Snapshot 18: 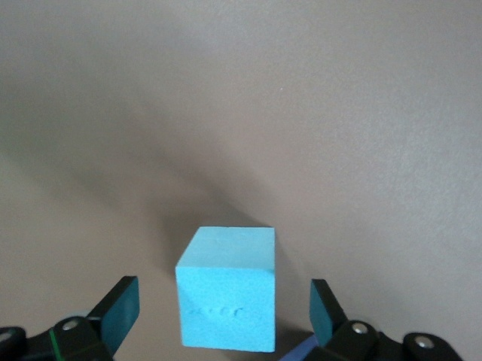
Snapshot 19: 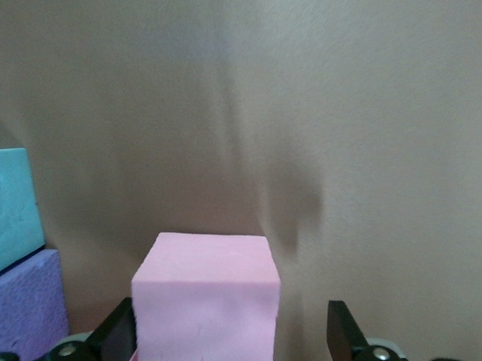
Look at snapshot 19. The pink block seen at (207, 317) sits 3.5 cm from the gripper's fingertips.
